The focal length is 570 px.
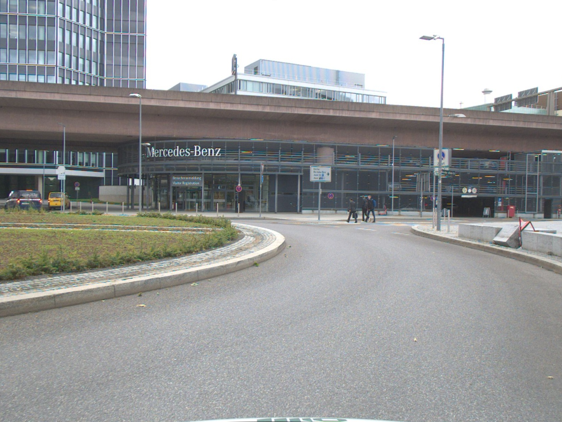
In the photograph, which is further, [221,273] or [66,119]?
[66,119]

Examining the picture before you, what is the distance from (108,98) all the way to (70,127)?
246 inches

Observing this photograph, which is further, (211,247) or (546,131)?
(546,131)

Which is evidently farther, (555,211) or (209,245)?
(555,211)

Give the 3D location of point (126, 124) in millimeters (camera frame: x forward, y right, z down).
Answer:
(60592, -16578, -8843)

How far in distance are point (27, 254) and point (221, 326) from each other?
18.5ft

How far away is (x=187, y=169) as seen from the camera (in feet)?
195

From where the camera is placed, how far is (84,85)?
55817 millimetres

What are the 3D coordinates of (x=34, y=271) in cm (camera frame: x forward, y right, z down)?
(867, -378, 88)

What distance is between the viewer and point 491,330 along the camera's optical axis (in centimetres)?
693

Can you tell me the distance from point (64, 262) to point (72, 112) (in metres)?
54.5

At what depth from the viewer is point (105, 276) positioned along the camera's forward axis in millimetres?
9198

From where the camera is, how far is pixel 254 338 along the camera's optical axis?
20.7 ft

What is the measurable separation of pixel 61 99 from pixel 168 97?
10.4 meters

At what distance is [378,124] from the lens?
66.9m

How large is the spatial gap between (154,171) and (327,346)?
57.2 meters

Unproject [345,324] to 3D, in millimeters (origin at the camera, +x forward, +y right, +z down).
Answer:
(7040, 797, 1338)

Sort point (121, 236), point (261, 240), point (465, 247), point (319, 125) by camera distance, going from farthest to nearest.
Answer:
1. point (319, 125)
2. point (465, 247)
3. point (261, 240)
4. point (121, 236)

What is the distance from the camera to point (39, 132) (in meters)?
59.4

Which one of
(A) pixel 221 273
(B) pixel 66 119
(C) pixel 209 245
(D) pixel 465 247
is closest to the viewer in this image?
(A) pixel 221 273

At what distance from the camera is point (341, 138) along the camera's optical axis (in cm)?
6652

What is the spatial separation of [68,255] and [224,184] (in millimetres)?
67296

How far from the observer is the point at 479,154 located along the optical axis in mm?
76033
